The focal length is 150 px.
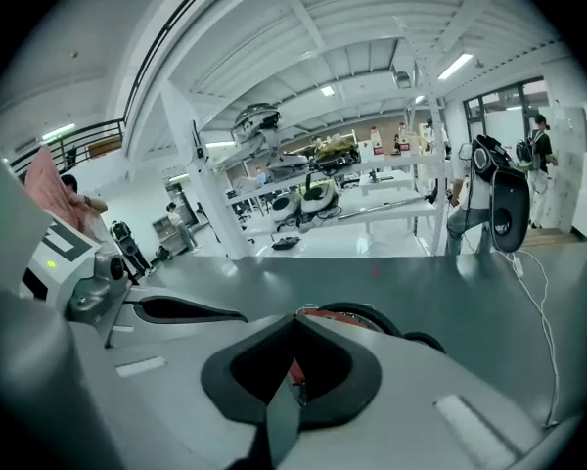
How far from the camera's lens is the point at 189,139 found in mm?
1223

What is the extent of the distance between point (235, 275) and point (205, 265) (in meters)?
0.846

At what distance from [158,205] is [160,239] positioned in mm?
1069

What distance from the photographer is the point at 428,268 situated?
2.701ft

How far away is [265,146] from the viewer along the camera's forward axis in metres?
1.042

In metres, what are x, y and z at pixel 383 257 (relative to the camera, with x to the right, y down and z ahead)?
(0.749, 0.178, 1.107)

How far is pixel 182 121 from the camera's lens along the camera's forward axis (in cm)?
113.7

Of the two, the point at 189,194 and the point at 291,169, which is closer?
the point at 291,169

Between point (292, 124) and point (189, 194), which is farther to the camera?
point (189, 194)

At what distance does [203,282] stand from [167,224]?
358.0cm

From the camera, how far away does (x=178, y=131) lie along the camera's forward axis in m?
1.168

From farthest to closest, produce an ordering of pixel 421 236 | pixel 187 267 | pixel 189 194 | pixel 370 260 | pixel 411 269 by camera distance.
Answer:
pixel 189 194
pixel 187 267
pixel 421 236
pixel 370 260
pixel 411 269

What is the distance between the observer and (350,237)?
1765 millimetres

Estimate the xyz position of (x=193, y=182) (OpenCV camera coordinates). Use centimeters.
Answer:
(-111.6, -59.3, 143.2)

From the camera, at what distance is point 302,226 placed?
1281 millimetres

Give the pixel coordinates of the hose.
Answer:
(379, 317)

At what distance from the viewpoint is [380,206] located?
42.09 inches

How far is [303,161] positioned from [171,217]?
396.9 cm
